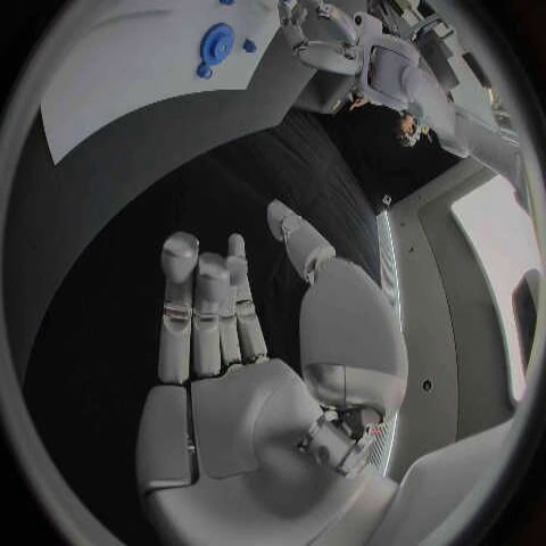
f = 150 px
[request] how far away is point (208, 127) from the camera in this shot
Reply in plain English.
[reply] I'd estimate 29.0 cm.
[request] how far away is point (279, 115) from the camera in this shot
Reply in plain English.
[reply] I'd estimate 56.1 cm.
[request] how far away is point (276, 134) from the camera in this shot
Reply in plain English.
[reply] I'd estimate 122.9 cm.
[request] how far away is point (238, 123) from the camera in this shot
Reply in plain English.
[reply] I'd estimate 38.1 cm.
[request] how far away is point (205, 125) from the camera in this shot
Reply in plain English.
[reply] I'd estimate 27.3 cm.
[request] how far away is point (274, 104) from the camera in this shot
Reply in plain English.
[reply] I'd estimate 44.4 cm.
[request] Guess how far point (282, 109) is from the lens. Reply in plain English.
[reply] The camera is 53.4 cm from point (282, 109).
